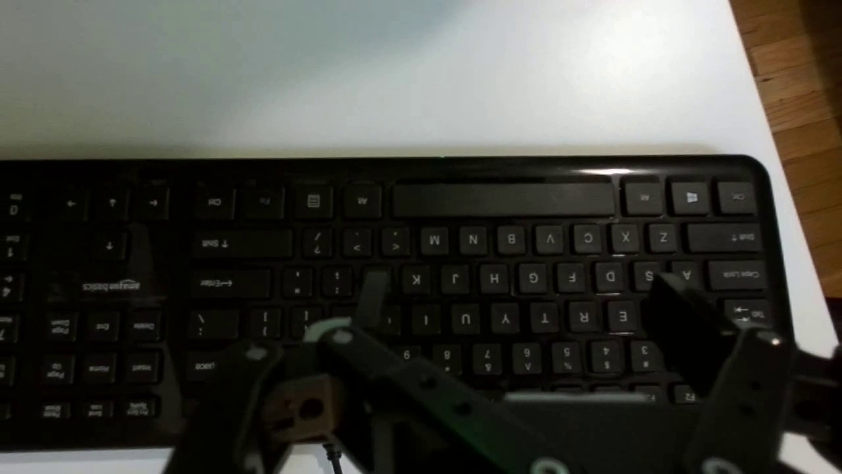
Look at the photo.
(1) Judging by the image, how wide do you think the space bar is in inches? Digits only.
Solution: 0.6
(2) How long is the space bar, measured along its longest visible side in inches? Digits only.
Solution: 4.4
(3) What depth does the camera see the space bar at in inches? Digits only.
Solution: 9.5
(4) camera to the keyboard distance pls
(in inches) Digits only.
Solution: 9.2
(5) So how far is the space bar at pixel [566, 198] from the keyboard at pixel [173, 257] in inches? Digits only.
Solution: 7.7
